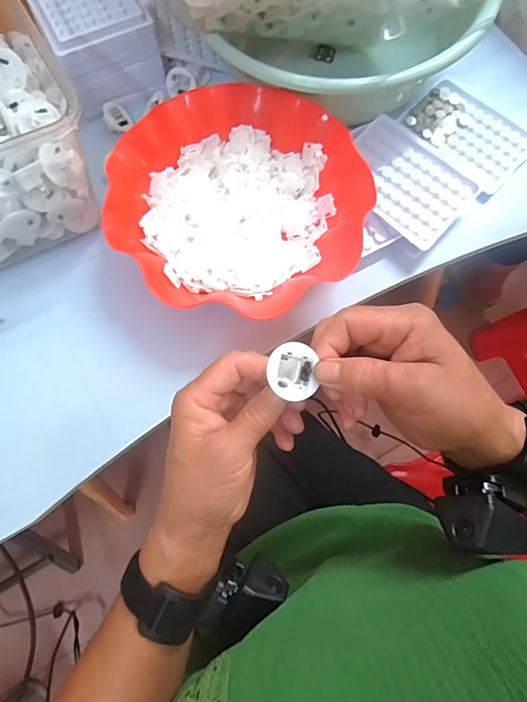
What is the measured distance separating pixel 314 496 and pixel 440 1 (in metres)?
0.511

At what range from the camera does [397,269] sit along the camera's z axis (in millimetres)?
407

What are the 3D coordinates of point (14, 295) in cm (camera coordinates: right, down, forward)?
(-23.7, -5.3, 39.1)

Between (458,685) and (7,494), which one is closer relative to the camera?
(458,685)

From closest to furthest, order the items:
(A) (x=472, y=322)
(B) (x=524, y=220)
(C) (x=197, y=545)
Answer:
(C) (x=197, y=545)
(B) (x=524, y=220)
(A) (x=472, y=322)

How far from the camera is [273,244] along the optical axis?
39.7 cm

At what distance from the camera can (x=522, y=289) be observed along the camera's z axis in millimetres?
1201

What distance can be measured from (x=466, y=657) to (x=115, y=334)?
0.337 metres

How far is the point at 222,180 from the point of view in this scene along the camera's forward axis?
39.1cm

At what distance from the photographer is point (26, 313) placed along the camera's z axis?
0.384 m

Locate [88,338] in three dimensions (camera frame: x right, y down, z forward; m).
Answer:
(-0.160, -0.012, 0.376)

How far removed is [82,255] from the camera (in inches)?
15.70

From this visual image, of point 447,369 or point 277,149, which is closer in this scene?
point 447,369

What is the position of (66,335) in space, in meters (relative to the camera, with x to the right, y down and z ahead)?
(-0.180, -0.014, 0.377)

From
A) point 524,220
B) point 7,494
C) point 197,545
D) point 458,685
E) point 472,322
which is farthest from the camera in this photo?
point 472,322

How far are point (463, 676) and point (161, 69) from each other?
0.548 metres

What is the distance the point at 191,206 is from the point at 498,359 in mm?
946

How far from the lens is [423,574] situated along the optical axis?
0.247 metres

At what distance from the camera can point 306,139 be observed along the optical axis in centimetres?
39.9

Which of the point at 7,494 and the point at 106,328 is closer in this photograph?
the point at 7,494

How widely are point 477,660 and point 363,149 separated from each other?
0.418 meters

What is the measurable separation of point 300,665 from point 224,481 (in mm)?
97

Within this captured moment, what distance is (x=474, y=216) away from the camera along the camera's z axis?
0.424m
